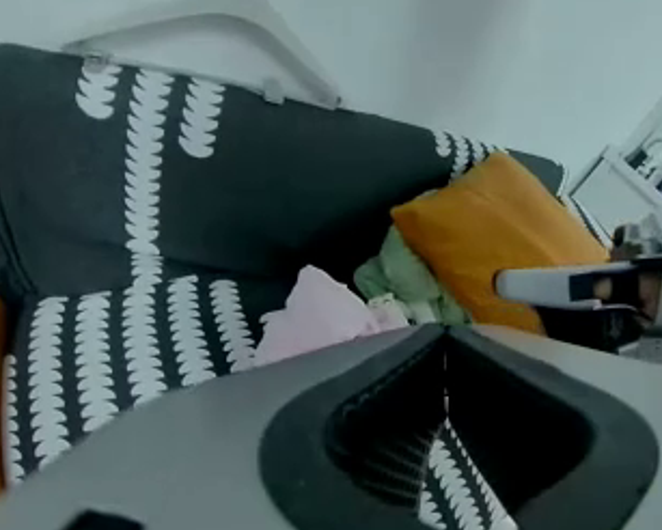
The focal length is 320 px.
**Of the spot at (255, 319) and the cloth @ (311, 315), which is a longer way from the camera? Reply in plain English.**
Measured from the camera, the farther of the spot at (255, 319) and the cloth @ (311, 315) is the spot at (255, 319).

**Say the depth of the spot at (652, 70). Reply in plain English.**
Along the camera's viewing axis, the spot at (652, 70) is 67 centimeters out.

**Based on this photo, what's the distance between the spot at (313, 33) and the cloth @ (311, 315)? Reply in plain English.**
In the real scene, the spot at (313, 33) and the cloth @ (311, 315) are separated by 37 centimeters, point to point.

